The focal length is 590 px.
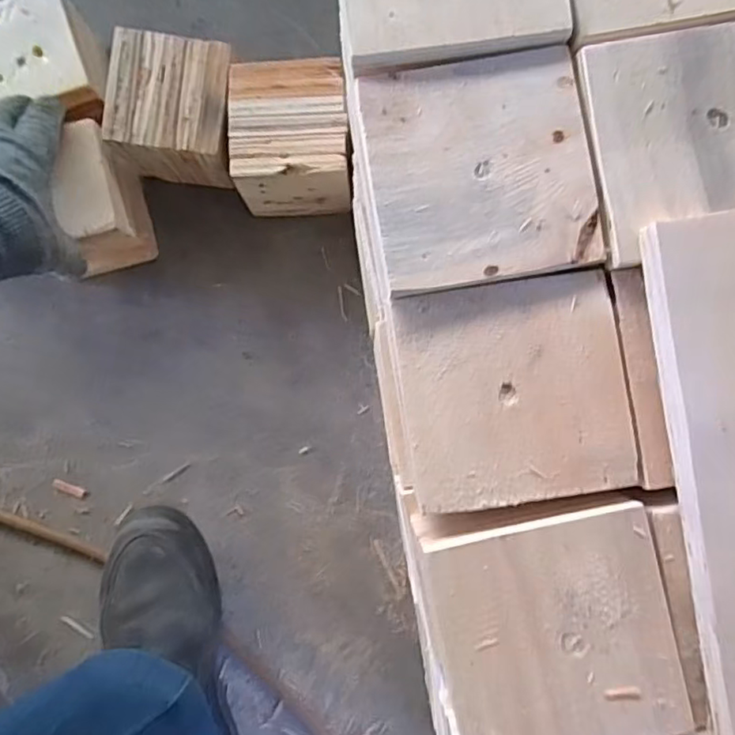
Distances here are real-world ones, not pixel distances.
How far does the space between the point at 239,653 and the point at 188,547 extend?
123 millimetres

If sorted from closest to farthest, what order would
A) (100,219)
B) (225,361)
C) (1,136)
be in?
(1,136), (100,219), (225,361)

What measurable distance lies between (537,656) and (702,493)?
0.090m

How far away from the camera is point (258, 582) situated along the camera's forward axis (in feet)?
1.773

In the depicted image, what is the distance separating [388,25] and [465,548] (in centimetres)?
21.3

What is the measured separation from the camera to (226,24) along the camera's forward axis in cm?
56.2

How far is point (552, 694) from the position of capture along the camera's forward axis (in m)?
0.234

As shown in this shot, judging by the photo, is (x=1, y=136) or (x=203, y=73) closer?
(x=1, y=136)

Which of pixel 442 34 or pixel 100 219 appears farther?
pixel 100 219

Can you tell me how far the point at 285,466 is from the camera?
0.541 metres

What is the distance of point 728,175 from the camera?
0.789 ft

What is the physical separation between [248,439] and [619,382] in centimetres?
37.1

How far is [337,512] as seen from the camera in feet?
1.762

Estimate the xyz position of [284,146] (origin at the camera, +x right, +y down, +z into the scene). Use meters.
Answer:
(-0.064, -0.172, 0.459)

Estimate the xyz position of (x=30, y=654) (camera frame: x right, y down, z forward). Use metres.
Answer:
(-0.304, 0.259, 0.533)

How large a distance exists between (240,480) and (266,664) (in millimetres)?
168

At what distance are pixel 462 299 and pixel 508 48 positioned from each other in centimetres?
10.4

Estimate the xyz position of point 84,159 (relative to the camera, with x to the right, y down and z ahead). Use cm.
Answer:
(-21.9, -16.1, 45.7)

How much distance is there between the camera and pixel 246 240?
1.783 feet

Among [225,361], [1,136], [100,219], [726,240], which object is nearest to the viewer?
[726,240]

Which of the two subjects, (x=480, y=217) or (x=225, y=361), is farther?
(x=225, y=361)

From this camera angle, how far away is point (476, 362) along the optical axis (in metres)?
0.245

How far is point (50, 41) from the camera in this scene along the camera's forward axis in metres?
0.471
